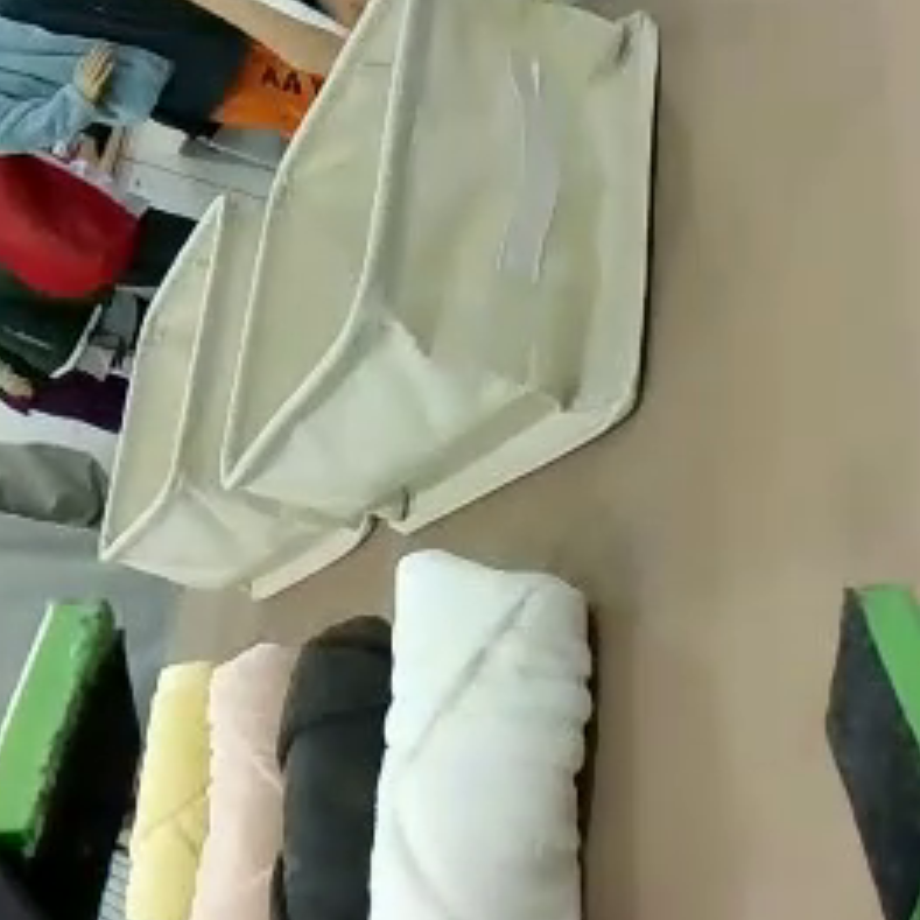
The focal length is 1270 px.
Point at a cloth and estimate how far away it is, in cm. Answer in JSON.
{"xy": [477, 855], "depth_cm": 45.7}
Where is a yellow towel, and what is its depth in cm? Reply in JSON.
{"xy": [173, 774], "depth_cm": 93.2}
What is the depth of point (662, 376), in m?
0.539
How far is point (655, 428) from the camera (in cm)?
53.7
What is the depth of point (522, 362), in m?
0.542
